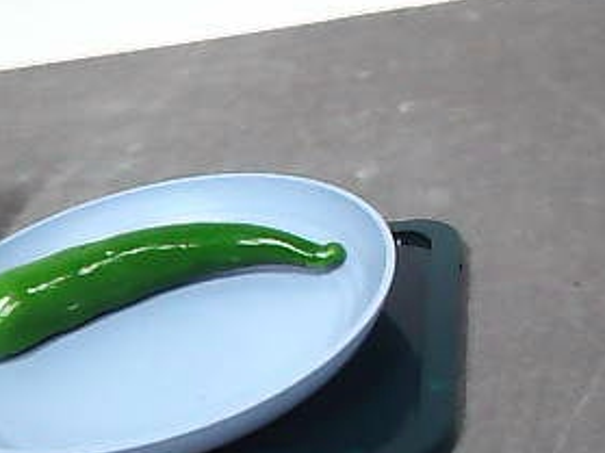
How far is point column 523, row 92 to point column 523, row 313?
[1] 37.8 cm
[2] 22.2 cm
[2] 22.2 cm

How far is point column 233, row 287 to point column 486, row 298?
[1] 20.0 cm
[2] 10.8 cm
[2] 10.8 cm

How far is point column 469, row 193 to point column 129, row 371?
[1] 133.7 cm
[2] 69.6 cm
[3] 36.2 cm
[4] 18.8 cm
[4] 18.8 cm

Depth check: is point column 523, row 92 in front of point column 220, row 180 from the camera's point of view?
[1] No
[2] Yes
[1] No

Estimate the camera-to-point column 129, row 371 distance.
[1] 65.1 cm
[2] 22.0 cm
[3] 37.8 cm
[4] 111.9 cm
[3] 37.8 cm

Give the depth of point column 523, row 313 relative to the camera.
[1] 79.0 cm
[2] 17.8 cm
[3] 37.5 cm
[3] 37.5 cm

